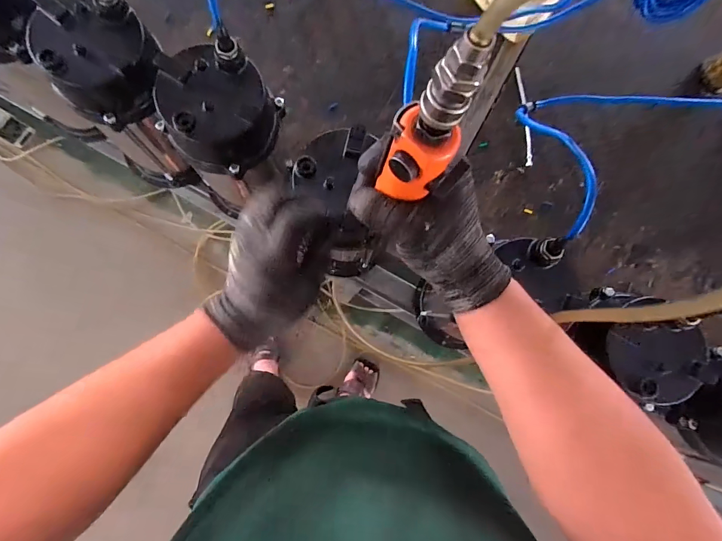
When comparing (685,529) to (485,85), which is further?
(485,85)

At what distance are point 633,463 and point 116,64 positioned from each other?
1.889 ft

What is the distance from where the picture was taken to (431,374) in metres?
1.26

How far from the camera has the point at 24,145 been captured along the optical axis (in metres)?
1.32

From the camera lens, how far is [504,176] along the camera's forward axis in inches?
26.59

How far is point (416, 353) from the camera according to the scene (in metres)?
1.41

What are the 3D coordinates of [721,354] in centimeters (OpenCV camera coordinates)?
(42.1, 9.8, 44.5)

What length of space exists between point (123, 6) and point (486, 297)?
461mm

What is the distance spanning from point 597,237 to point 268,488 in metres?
0.67

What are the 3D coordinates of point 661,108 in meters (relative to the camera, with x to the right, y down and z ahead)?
(0.527, -0.284, 0.669)

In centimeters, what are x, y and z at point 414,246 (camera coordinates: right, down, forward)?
(3.8, -1.7, 27.1)

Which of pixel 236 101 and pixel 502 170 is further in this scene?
pixel 502 170

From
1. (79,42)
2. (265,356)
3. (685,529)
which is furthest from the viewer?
(265,356)

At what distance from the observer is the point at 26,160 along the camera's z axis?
4.335ft

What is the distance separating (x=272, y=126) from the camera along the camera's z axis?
0.44 m

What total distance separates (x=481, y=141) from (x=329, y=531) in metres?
0.64

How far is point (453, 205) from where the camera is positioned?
27.0 cm

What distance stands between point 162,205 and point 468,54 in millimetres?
1463

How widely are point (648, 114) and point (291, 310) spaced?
739 mm

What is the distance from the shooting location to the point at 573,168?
67.2 centimetres

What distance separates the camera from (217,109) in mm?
390

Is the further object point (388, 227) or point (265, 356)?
point (265, 356)

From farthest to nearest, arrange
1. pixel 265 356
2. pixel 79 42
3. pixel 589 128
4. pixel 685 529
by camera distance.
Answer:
pixel 265 356 > pixel 589 128 > pixel 79 42 > pixel 685 529
